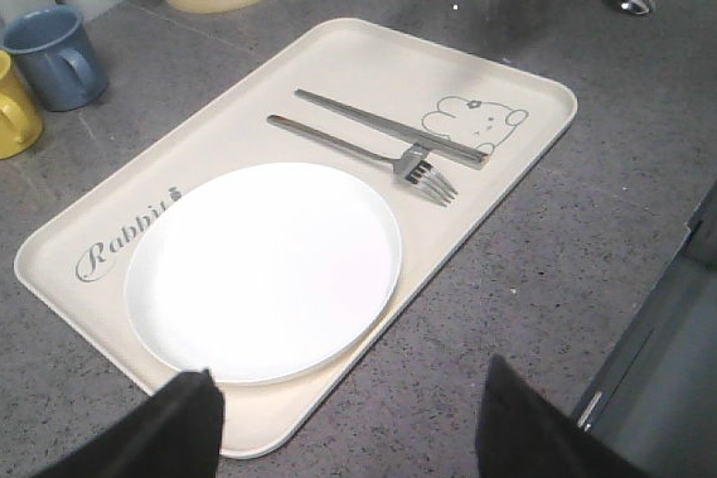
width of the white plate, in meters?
Approx. 0.180m
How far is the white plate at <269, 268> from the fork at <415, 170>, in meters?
Approx. 0.126m
